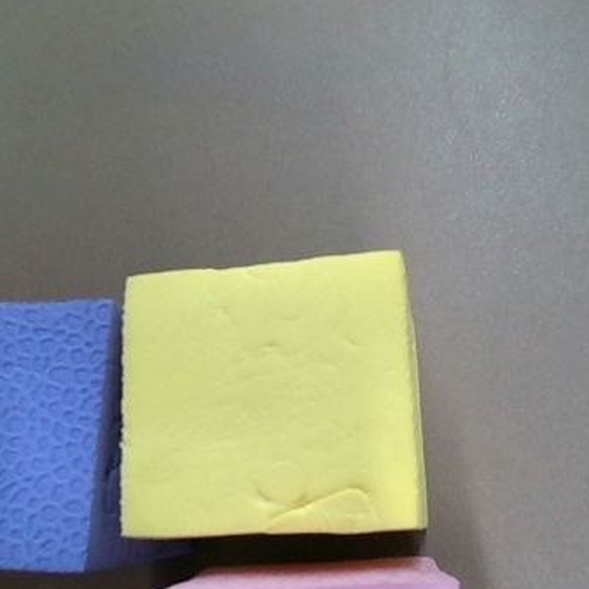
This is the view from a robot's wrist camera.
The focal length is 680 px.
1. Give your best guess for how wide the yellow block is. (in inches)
~2.5 inches.
